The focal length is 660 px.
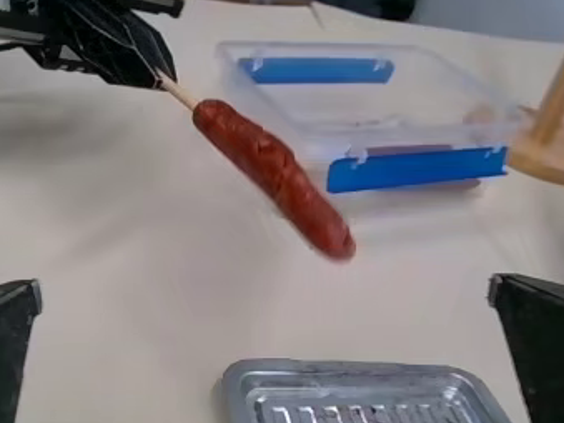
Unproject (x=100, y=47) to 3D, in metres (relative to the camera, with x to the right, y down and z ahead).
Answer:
(-0.089, -0.080, 0.318)

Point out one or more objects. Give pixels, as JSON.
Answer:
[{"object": "sausage", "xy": [277, 177]}]

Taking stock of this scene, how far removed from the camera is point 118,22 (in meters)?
0.319

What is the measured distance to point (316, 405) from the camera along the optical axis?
0.294 metres

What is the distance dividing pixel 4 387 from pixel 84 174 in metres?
0.331

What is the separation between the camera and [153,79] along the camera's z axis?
0.311 metres

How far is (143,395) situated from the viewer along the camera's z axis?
10.99 inches

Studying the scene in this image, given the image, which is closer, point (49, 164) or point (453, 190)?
point (49, 164)

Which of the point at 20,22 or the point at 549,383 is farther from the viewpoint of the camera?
the point at 20,22

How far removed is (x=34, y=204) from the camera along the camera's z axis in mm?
361

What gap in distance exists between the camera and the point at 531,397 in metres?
0.092

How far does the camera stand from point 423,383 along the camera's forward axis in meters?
0.320

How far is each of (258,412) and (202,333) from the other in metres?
0.057

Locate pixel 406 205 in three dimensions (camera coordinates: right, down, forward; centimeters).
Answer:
(8.9, -0.4, 47.9)

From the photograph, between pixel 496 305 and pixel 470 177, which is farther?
pixel 470 177

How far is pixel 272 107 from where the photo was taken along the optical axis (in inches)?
15.85

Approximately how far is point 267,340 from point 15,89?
276mm

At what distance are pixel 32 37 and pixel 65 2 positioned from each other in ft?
0.081
